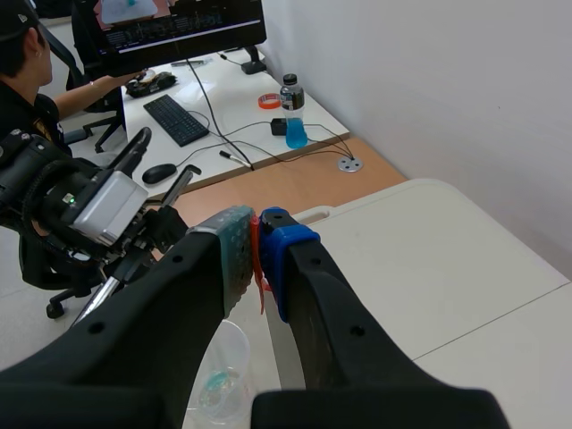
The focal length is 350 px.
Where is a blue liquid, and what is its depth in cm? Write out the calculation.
Position in the image: (297, 138)
Edge pixels: (297, 118), (297, 147)
Apparent span = 147 - 118 = 29 px
Physical span ≈ 9.2 cm
Distance from the camera = focal length · physical span / apparent span = 350 · 9.2 / 29 = 111.0 cm
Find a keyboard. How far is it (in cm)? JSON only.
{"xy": [185, 130], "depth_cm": 122.6}
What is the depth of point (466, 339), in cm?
41.5
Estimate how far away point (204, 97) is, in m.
1.418
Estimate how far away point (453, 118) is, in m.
0.729
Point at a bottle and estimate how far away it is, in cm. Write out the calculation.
Position in the image: (292, 98)
Edge pixels: (290, 74), (296, 148)
Apparent span = √((296 - 290)² + (148 - 74)²) = 74 px
Physical span ≈ 22.7 cm
Distance from the camera = focal length · physical span / apparent span = 350 · 22.7 / 74 = 107.4 cm
